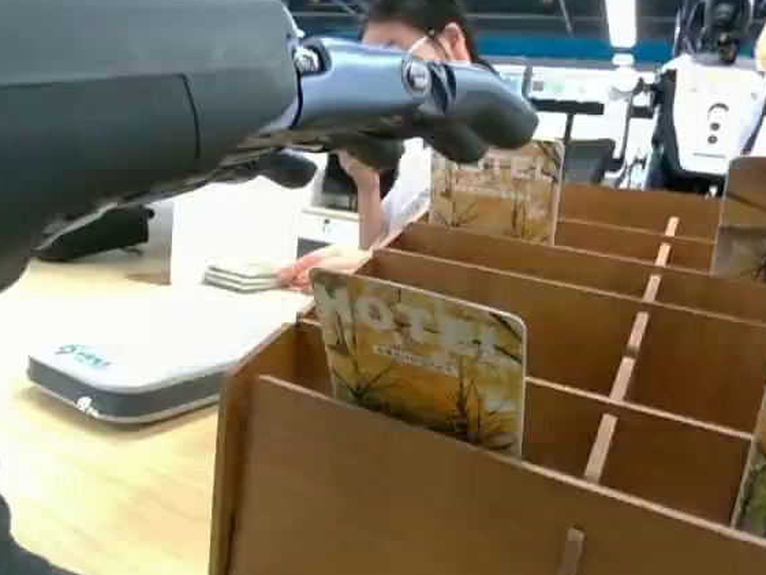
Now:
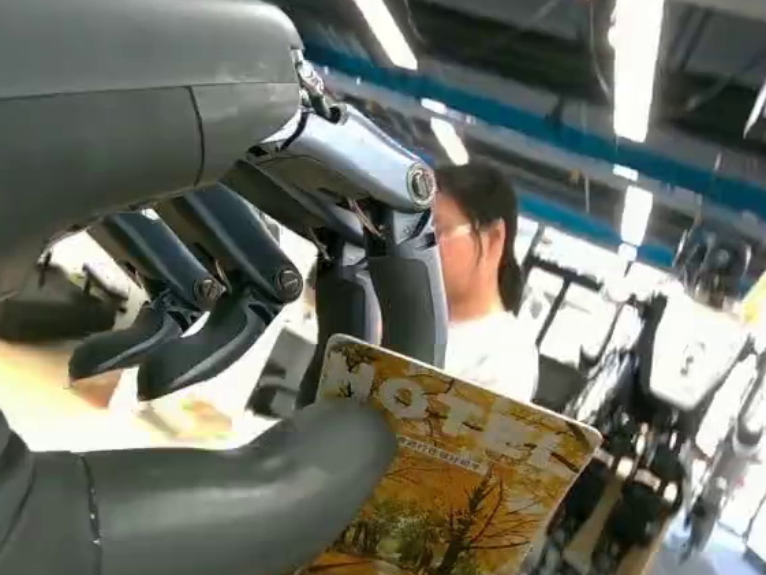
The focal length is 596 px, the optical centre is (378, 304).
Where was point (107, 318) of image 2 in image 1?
[143, 227]
